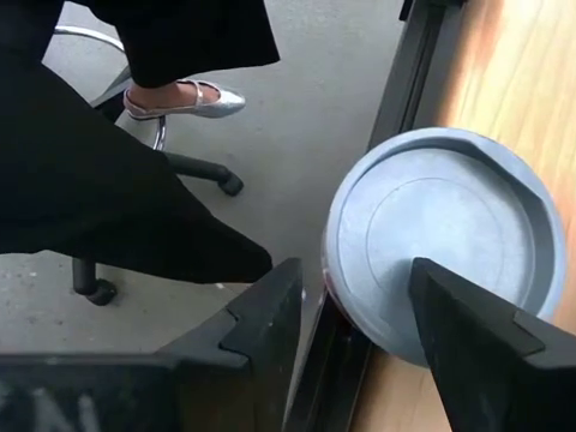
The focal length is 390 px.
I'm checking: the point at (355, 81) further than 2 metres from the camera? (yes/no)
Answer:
no
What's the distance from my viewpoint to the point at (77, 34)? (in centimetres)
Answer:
101.2 centimetres or so.
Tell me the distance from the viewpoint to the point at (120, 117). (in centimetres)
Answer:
Approximately 101.4 centimetres.
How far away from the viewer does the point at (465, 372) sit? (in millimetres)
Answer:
75 millimetres.
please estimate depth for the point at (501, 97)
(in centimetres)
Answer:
14.0 centimetres or so.
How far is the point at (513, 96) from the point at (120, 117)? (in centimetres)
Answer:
Best guess: 103.0 centimetres.
